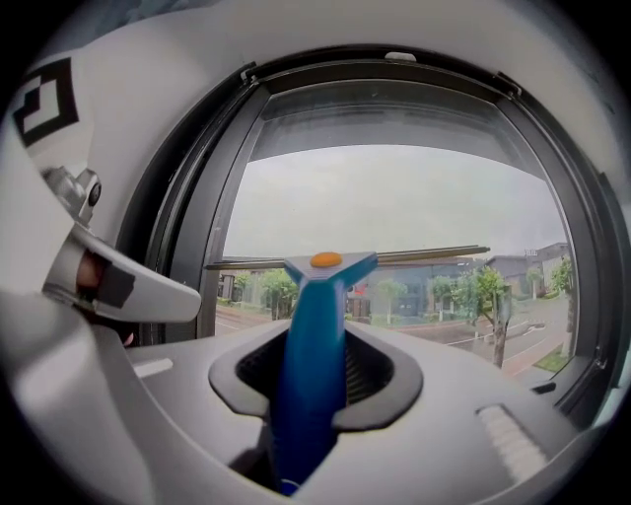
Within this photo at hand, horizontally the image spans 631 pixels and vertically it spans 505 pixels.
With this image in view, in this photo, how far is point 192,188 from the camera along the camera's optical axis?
0.17 metres

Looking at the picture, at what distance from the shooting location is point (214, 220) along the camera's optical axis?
8.54 inches

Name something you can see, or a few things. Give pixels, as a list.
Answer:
- squeegee (315, 344)

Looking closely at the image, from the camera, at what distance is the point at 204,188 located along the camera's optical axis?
0.617 feet

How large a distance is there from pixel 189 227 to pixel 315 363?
22.7 cm

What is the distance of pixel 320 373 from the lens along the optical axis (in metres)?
0.06

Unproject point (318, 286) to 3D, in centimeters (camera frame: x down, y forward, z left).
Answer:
(2.3, 9.3, 0.0)

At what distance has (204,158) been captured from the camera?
0.594 ft

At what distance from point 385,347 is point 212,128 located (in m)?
0.36

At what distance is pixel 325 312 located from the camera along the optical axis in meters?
0.08

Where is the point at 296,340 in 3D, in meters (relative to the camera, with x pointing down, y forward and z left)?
(0.048, 0.071, 0.012)

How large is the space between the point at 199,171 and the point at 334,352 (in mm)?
282

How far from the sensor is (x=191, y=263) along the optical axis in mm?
172

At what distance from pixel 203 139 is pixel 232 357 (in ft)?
0.98

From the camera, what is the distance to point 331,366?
0.06 meters
